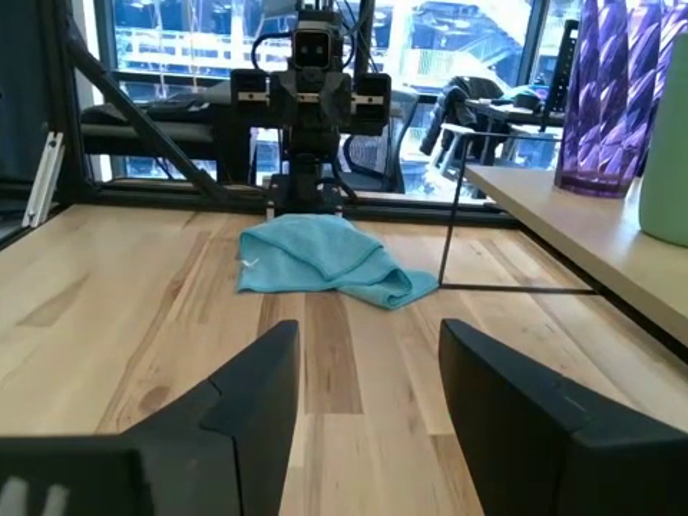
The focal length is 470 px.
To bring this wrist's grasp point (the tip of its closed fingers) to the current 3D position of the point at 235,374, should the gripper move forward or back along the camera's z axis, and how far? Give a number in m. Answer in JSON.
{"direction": "back", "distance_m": 0.035}

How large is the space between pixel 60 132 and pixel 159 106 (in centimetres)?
51.4

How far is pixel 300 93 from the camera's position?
1.797 ft

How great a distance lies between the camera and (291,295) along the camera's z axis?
1.665 ft

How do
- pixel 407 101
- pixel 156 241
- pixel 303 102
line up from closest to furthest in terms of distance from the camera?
pixel 303 102 < pixel 156 241 < pixel 407 101

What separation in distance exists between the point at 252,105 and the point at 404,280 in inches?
10.78

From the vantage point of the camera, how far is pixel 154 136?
0.705 m

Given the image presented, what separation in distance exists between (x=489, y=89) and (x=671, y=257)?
3388 mm

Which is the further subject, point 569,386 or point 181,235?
point 181,235

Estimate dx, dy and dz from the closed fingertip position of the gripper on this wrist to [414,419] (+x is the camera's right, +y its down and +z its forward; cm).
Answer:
(4.5, 10.2, 23.8)

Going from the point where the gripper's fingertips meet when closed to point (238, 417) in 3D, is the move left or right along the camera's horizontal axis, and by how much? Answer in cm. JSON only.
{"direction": "left", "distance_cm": 2.2}

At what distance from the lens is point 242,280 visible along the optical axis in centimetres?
51.8

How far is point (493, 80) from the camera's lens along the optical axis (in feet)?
10.947

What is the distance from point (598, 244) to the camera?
0.958 feet

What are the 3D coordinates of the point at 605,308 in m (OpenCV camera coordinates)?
(0.308, 0.060, 0.553)

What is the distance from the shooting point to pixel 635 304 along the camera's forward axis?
239 millimetres

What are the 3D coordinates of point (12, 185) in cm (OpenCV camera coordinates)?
(-53.0, -11.5, 71.9)

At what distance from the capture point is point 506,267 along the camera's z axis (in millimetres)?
642

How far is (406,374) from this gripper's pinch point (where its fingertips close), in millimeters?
301

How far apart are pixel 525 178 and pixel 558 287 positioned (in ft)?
0.646

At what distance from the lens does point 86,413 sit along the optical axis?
0.318 meters

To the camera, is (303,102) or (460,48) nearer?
(303,102)

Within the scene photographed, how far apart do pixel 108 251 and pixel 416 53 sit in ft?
10.754

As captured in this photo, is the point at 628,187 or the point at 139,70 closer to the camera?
the point at 628,187

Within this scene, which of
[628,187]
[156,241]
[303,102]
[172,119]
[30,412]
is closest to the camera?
[30,412]

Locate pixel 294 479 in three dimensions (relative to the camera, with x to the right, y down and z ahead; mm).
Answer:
(-31, 138, 287)

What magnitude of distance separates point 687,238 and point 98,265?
1.819 ft
